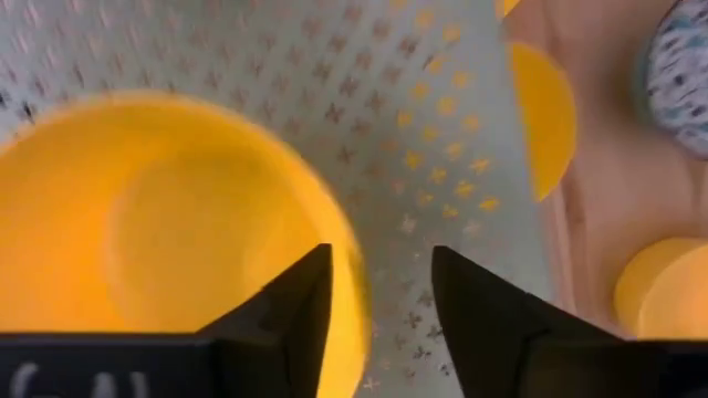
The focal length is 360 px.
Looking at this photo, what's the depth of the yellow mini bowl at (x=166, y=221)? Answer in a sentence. The range from the camera to the yellow mini bowl at (x=166, y=221) is 13.6 cm.
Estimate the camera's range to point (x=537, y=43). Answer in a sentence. The camera sees point (x=537, y=43) at a depth of 27.3 cm.
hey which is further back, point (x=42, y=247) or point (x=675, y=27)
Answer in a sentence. When point (x=42, y=247) and point (x=675, y=27) are compared by camera distance, the farther is point (x=675, y=27).
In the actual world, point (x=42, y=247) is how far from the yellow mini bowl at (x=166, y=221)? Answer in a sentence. A straight line from point (x=42, y=247) to the yellow mini bowl at (x=166, y=221) would be 3.8 cm long.
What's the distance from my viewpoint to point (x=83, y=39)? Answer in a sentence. The range from the camera to point (x=83, y=39) is 13.1 cm.
